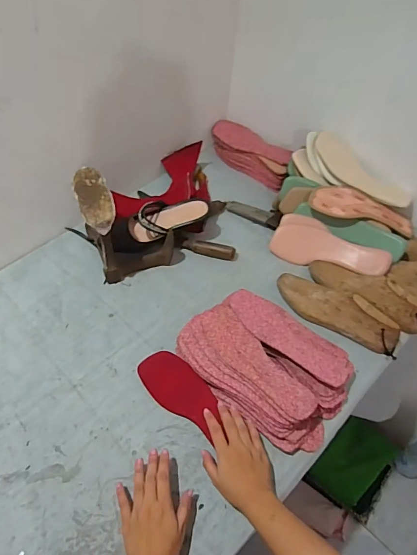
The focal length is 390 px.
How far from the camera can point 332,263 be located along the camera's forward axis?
83.1cm

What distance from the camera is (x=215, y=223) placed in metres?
0.942

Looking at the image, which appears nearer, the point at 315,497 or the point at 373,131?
the point at 373,131

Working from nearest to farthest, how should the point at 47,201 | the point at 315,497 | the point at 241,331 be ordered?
the point at 241,331
the point at 47,201
the point at 315,497

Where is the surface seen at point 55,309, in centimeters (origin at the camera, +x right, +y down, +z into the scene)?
(-30.1, 6.5, 75.7)

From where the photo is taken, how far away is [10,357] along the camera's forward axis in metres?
0.691

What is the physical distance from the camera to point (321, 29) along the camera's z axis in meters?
0.859

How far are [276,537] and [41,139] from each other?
29.50 inches

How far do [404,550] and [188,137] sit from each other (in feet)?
4.574

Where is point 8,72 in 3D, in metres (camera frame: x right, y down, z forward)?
(-0.320, -0.324, 0.642)

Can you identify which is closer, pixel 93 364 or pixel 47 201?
pixel 93 364

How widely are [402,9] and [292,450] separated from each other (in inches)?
30.34

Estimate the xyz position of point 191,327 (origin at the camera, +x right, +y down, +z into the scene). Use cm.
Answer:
(-3.1, 9.0, 68.8)

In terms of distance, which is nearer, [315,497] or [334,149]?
[334,149]

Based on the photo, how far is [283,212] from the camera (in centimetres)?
90.2

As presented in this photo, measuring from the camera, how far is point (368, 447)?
1.263m

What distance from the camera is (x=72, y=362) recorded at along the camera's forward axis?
687 millimetres

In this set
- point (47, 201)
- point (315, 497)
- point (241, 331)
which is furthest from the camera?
point (315, 497)

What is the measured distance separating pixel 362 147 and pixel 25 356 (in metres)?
0.812

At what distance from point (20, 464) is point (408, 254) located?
0.850m

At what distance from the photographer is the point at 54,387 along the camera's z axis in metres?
0.658

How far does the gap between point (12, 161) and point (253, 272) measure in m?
0.508

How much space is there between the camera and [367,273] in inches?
32.31
